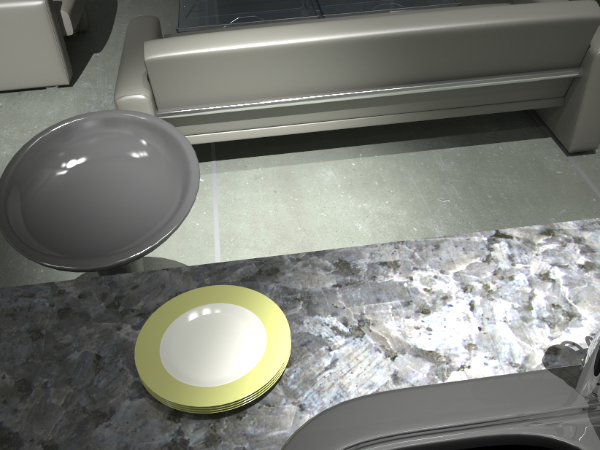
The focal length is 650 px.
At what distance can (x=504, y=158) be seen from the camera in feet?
9.79

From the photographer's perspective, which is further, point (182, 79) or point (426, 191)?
point (426, 191)

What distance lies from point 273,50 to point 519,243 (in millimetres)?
1611

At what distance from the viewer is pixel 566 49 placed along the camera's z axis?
8.72 feet

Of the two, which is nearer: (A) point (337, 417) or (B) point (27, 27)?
(A) point (337, 417)

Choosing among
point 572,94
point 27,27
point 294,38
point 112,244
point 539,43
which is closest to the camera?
point 112,244

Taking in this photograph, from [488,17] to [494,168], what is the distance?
711 mm

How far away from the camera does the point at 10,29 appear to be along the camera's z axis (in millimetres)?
3426

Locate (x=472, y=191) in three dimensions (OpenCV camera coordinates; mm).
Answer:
(747, -146, 2802)

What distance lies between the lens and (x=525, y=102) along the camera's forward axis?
290 centimetres

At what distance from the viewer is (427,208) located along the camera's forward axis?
8.93 ft

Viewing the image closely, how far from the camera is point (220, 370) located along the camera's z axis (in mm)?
880

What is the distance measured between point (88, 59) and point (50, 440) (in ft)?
11.7

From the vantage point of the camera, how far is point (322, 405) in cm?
85

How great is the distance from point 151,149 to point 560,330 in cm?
104

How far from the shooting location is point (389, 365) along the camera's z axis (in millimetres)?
896

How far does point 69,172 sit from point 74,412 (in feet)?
2.77

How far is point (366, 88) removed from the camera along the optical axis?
8.79 feet

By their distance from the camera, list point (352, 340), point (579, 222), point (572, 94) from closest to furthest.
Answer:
point (352, 340), point (579, 222), point (572, 94)

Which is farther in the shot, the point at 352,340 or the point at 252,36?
the point at 252,36

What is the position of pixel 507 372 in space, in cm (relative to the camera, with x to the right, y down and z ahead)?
(28, 20, 88)

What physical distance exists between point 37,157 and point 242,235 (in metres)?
1.19

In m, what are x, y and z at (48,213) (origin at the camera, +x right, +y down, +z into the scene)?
(-0.57, -0.03, 1.48)
